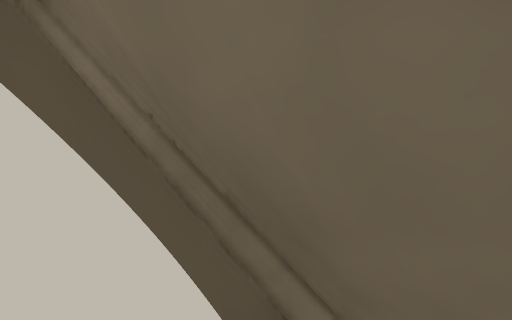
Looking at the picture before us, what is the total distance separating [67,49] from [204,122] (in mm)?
1837

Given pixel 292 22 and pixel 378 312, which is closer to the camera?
pixel 292 22

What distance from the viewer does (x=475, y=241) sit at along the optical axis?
0.556ft

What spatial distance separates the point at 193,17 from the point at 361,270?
477 mm

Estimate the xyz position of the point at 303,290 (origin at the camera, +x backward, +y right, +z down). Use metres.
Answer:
(-0.863, 0.197, 0.540)

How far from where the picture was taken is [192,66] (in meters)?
0.357

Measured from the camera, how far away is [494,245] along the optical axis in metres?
0.160

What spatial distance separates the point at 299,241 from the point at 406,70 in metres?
0.505

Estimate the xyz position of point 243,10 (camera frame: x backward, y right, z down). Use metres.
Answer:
(-0.196, -0.012, -0.141)

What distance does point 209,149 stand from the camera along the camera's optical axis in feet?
2.127

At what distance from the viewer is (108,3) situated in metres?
0.476

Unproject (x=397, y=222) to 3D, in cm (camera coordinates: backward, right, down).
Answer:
(-22.4, 15.2, 6.7)

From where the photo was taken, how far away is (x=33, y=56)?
3.5cm

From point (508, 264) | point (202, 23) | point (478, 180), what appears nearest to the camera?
point (478, 180)

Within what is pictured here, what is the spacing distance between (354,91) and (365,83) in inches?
0.44

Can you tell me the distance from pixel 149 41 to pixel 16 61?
0.518 metres

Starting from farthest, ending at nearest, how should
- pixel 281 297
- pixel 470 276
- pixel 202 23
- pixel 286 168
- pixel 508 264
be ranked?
1. pixel 281 297
2. pixel 286 168
3. pixel 202 23
4. pixel 470 276
5. pixel 508 264

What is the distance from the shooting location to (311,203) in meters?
0.352

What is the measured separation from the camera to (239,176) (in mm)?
587

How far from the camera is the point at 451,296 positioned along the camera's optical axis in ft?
0.772

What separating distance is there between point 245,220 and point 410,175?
883 mm

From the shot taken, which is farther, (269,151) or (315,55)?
(269,151)
